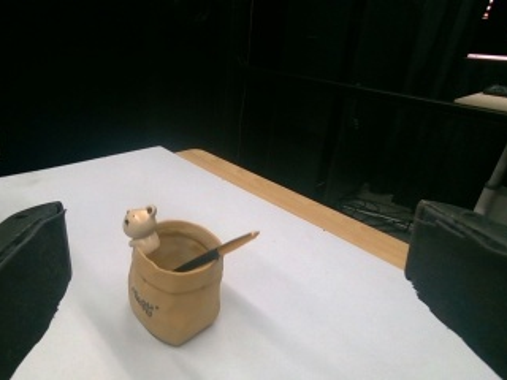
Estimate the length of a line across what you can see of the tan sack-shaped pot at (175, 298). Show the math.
Physical span ≈ 10.3 cm
Edge pixels: (169, 344), (180, 222)
Span in the image = sqrt((180 - 169)^2 + (344 - 222)^2) = 122 px
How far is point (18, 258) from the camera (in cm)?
6.7
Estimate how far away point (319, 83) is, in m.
1.25
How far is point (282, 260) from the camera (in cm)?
40.2
